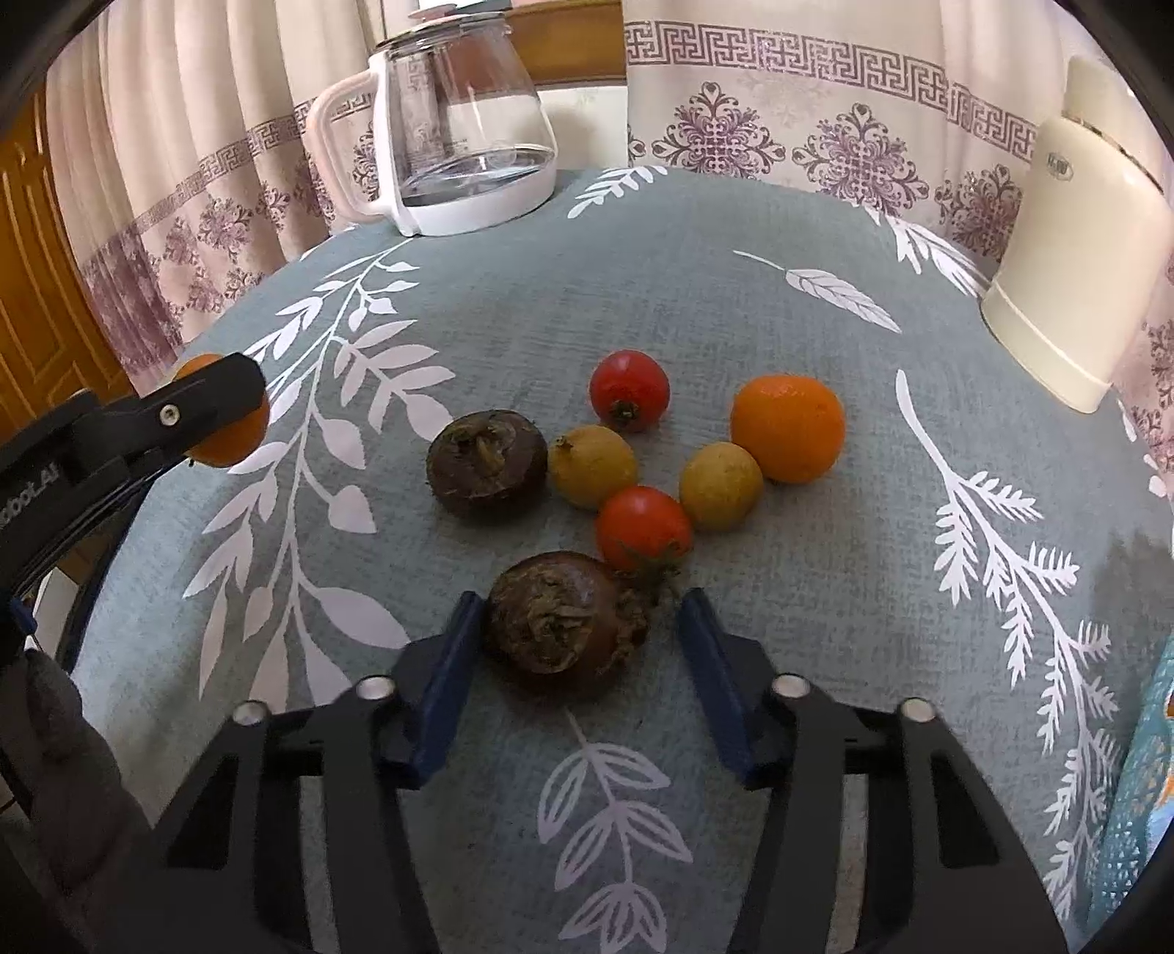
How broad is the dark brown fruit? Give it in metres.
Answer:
0.039 meters
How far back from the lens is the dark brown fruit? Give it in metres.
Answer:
0.102 meters
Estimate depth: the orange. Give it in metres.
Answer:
0.104 meters
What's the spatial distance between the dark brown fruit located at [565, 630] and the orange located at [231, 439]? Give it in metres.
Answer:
0.111 meters
